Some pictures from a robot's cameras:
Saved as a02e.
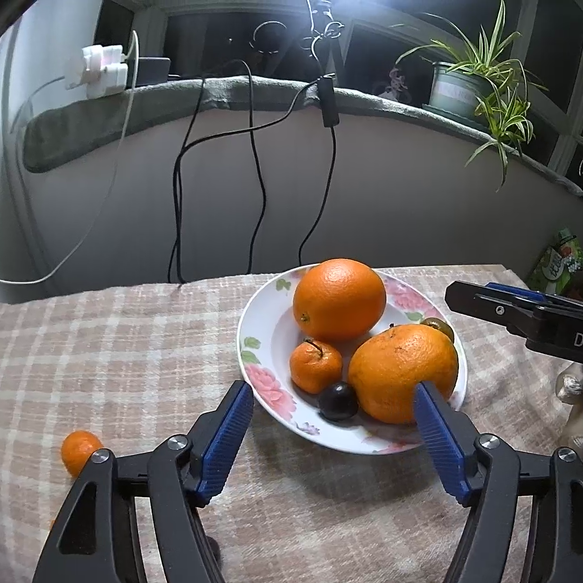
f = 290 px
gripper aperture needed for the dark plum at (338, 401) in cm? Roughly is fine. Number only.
3
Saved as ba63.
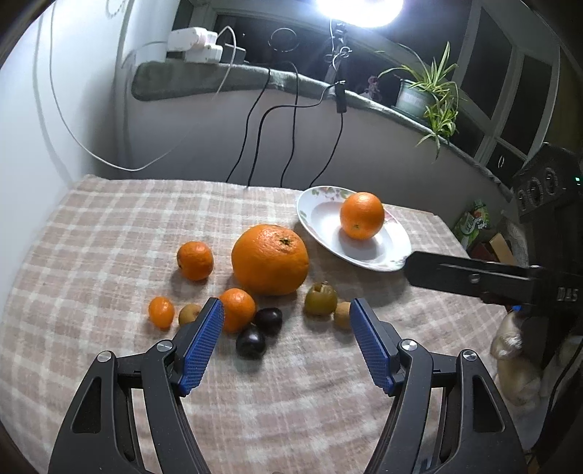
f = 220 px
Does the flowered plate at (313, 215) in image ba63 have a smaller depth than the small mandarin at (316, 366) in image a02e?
No
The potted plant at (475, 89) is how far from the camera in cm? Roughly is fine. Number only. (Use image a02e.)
35
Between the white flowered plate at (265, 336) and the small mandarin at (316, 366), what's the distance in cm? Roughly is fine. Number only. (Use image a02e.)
5
